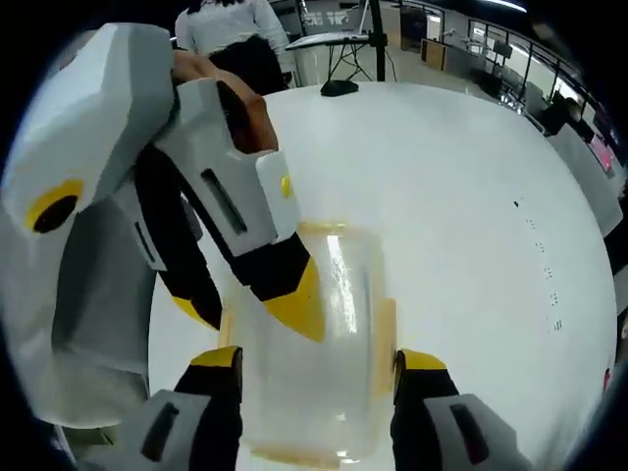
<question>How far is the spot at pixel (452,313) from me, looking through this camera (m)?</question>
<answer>Relative to the camera, the spot at pixel (452,313) sits at a depth of 0.178m.</answer>
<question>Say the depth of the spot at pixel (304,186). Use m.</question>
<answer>From the viewpoint of this photo, the spot at pixel (304,186) is 0.279m away.</answer>
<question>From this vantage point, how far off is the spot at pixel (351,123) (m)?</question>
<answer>The camera sees the spot at pixel (351,123) at a depth of 0.342m.</answer>
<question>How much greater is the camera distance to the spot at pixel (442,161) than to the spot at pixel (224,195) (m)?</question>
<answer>Subtracting the depth of the spot at pixel (224,195) from that of the spot at pixel (442,161) gives 0.204m.</answer>
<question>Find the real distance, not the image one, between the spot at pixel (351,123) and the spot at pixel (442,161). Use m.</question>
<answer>The vector from the spot at pixel (351,123) to the spot at pixel (442,161) has a length of 0.185m.</answer>
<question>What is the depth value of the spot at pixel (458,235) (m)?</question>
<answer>The spot at pixel (458,235) lies at roughly 0.215m from the camera.</answer>
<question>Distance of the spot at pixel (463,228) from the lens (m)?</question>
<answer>The camera is separated from the spot at pixel (463,228) by 0.217m.</answer>
